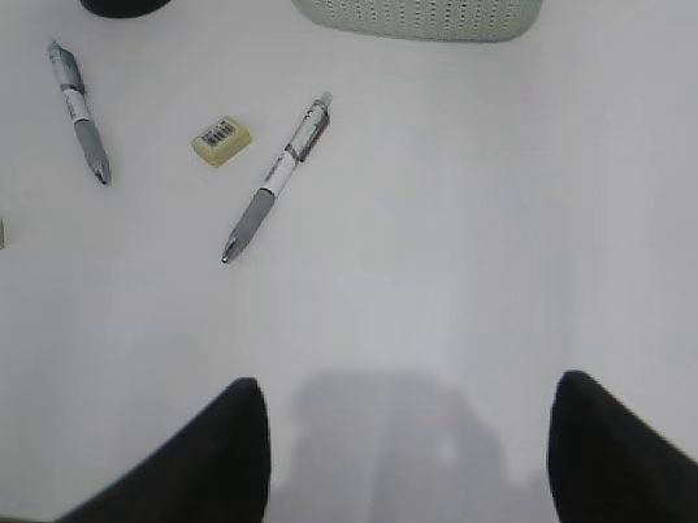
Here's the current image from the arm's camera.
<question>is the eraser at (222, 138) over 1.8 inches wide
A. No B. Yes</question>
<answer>A.</answer>
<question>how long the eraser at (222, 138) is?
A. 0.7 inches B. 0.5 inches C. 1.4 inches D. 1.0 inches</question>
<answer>C.</answer>
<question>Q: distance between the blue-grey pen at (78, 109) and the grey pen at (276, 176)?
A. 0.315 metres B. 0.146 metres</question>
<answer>B.</answer>
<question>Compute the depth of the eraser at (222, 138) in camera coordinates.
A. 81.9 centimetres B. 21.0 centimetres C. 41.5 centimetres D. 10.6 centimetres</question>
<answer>C.</answer>
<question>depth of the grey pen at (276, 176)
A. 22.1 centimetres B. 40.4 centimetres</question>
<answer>B.</answer>
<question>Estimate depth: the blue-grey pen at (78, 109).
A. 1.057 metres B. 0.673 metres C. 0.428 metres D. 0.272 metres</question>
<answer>C.</answer>
